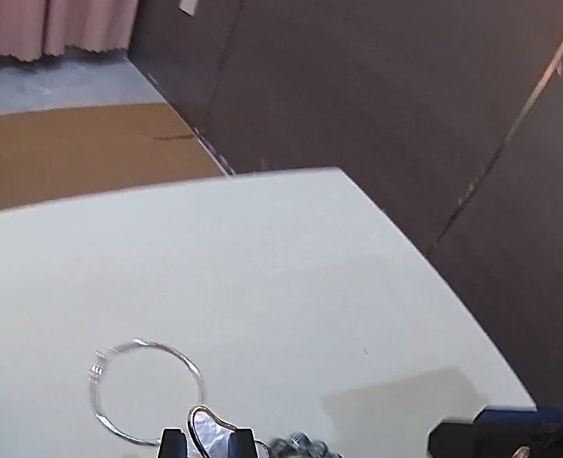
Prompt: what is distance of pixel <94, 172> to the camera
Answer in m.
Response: 0.963 m

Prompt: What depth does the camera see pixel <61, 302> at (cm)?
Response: 18.4 cm

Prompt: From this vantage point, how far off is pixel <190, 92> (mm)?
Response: 1239 mm

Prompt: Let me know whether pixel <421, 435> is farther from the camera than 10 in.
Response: no

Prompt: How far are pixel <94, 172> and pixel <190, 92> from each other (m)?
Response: 0.423 m

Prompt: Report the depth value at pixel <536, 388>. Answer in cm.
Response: 54.7 cm

